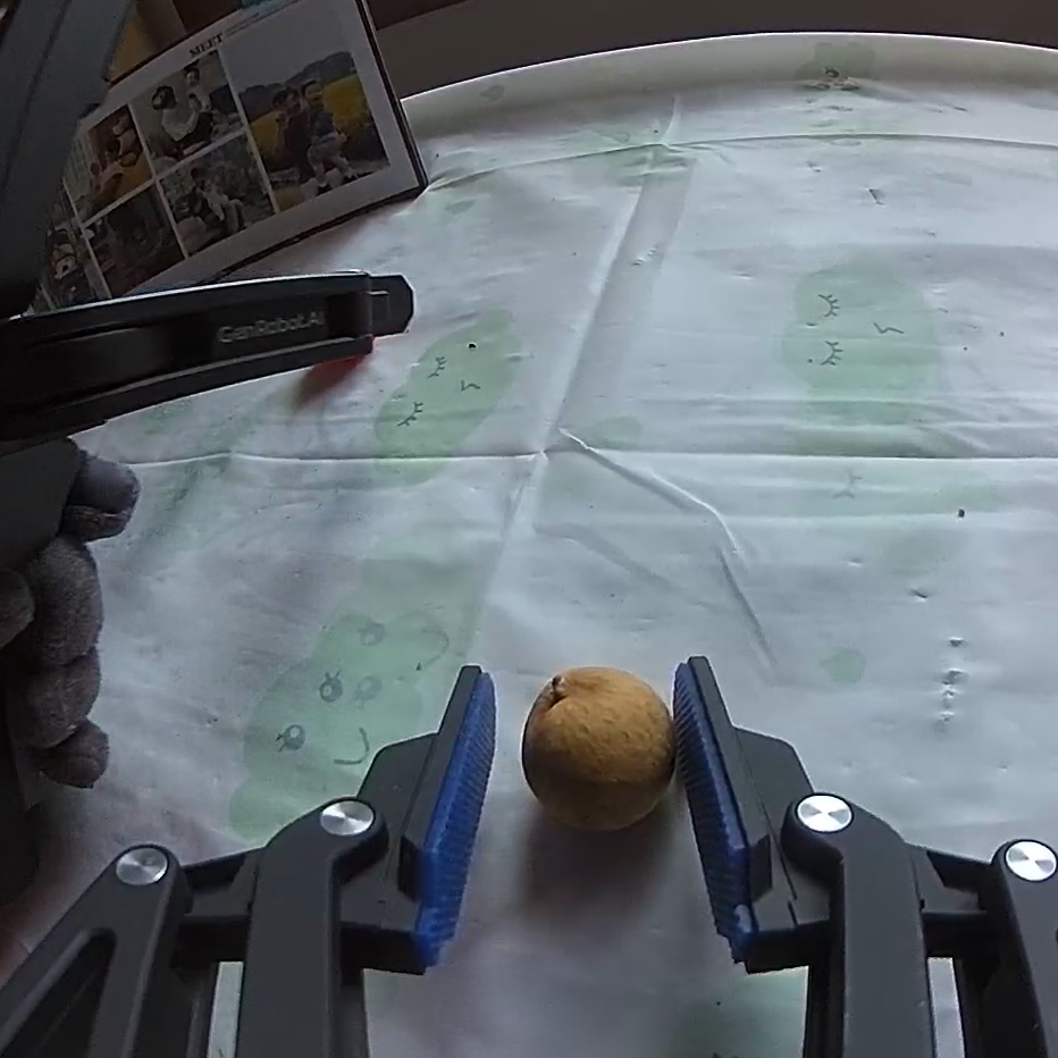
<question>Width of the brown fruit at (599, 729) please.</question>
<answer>2.4 centimeters</answer>
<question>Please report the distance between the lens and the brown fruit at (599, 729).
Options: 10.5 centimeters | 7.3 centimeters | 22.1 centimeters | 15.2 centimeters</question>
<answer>10.5 centimeters</answer>
